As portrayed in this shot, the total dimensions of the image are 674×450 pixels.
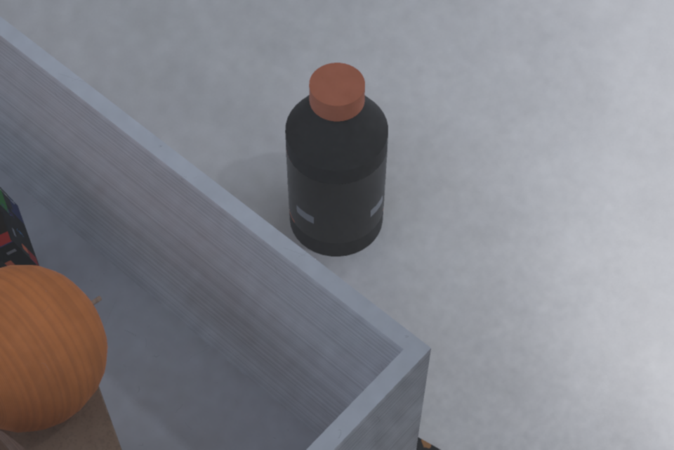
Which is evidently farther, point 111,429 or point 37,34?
point 37,34

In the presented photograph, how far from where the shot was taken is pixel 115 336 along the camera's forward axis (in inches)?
27.45

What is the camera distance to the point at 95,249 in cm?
73.0

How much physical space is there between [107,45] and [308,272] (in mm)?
363

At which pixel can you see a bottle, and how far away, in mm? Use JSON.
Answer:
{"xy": [336, 163], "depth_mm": 659}

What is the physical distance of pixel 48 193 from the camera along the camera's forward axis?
0.722 meters

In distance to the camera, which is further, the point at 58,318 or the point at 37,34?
the point at 37,34

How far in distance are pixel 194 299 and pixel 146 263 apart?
39 mm

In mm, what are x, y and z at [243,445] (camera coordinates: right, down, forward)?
(-51, 120, 660)

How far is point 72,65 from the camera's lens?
2.681ft

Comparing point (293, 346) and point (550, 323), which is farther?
point (550, 323)

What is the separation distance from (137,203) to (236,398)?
5.10 inches

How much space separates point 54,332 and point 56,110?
13.7 centimetres

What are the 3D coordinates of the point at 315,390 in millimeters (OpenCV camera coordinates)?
(-11, 84, 617)

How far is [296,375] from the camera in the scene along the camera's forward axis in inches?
24.48

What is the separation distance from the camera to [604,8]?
0.849 metres

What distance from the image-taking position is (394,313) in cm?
71.2

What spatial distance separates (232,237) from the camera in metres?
0.559
